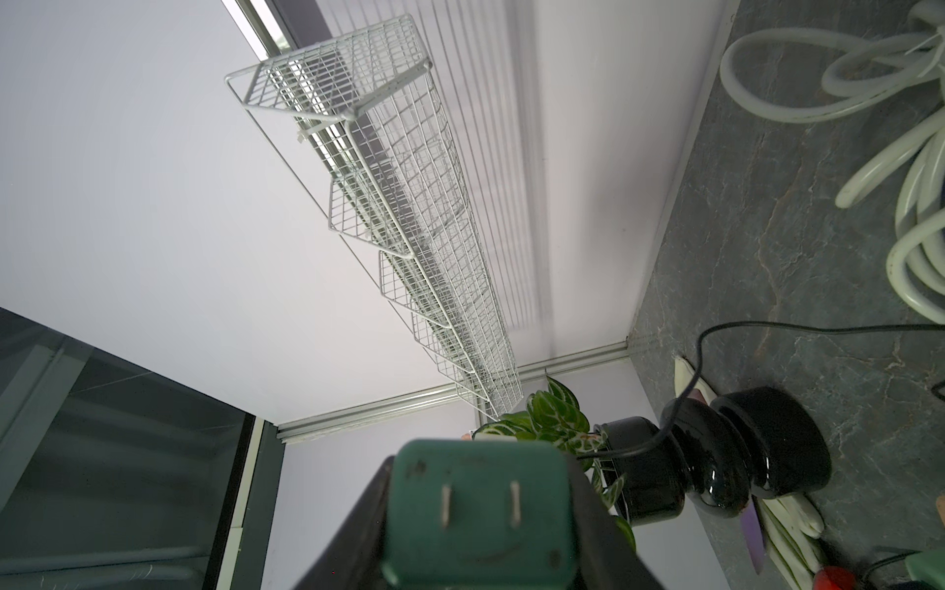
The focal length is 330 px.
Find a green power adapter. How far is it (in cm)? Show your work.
Position in the image: (480, 527)
Edge pixels: (386, 515), (571, 515)
Size in the image = 571 - 386 = 185 px
Actual size: about 3.8 cm
Distance from the camera = focal length * actual size / size in the image = 330 * 3.8 / 185 = 6.8 cm
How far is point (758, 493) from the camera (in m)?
0.316
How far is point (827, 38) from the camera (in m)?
0.215
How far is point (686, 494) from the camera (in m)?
0.327
